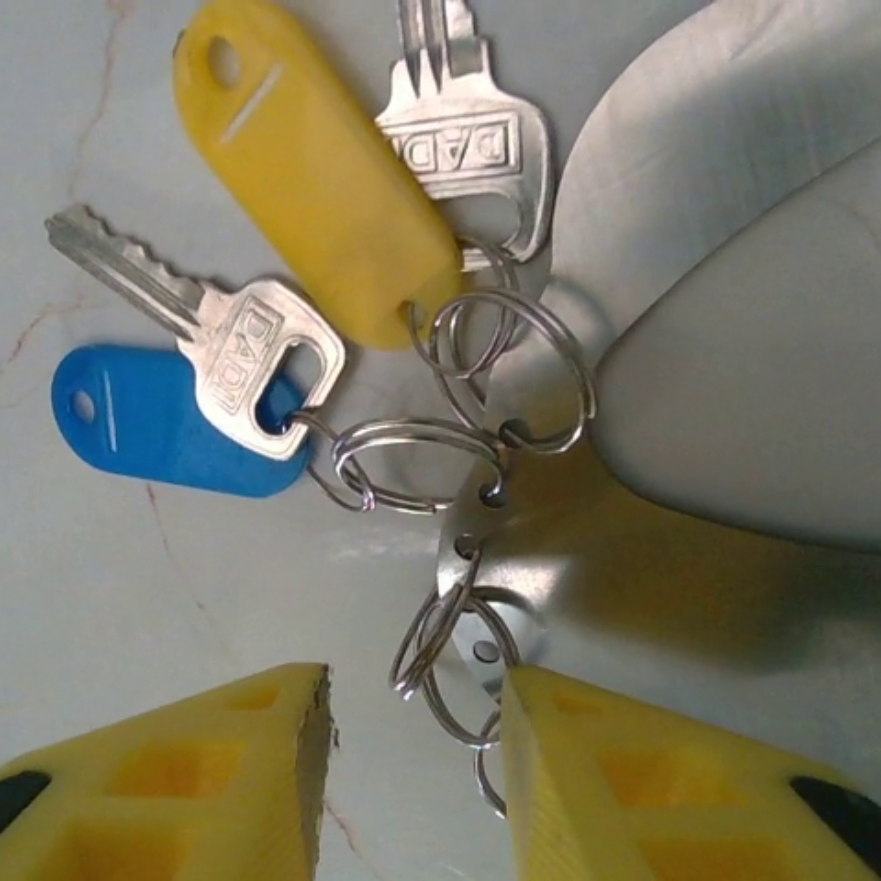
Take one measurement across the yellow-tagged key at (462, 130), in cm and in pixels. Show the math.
Real size ≈ 1.5 cm
Endpoints: (409, 168), (513, 95)
Size in the image = √((513 − 409)² + (168 − 95)²) = 127 px
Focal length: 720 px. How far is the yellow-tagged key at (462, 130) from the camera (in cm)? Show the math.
Depth = focal length × real size ÷ size in the image = 720 × 1.5 ÷ 127 = 8.5 cm
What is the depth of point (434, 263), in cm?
8.9
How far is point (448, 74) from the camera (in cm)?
8.3
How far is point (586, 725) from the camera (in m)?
0.07
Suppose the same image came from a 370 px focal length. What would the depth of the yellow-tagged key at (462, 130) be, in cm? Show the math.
Depth = focal length × real size ÷ size in the image = 370 × 1.5 ÷ 127 = 4.4 cm
